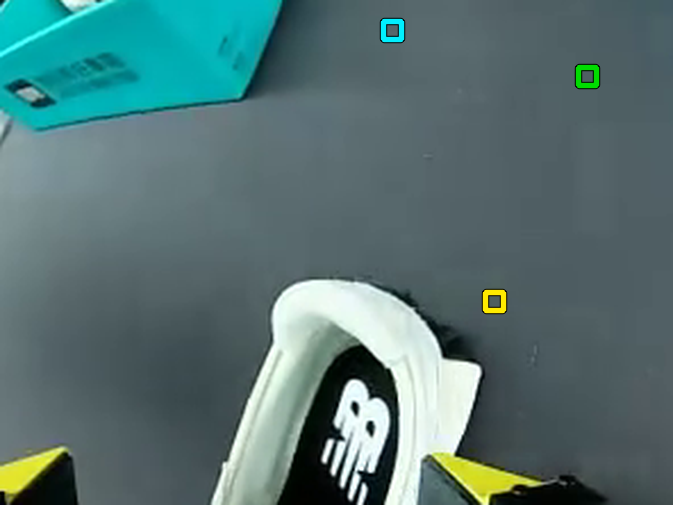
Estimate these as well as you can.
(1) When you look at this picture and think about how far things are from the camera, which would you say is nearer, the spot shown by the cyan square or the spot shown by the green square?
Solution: the spot shown by the green square
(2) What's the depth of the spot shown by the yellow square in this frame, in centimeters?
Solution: 25.5 cm
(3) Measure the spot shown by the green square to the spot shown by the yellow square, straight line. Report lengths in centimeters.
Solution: 17.0 cm
